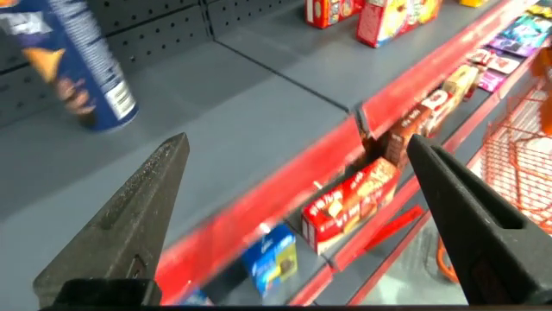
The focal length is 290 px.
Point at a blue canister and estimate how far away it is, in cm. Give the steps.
Location: (86, 60)
Edges: (44, 81), (100, 28)
Apparent span = √((100 − 44)² + (81 − 28)²) = 77 px
Physical span ≈ 7.6 cm
Distance from the camera = focal length × physical span / apparent span = 290 × 7.6 / 77 = 28.6 cm
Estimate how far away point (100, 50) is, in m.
0.278
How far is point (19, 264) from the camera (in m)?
0.221
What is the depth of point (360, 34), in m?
0.409
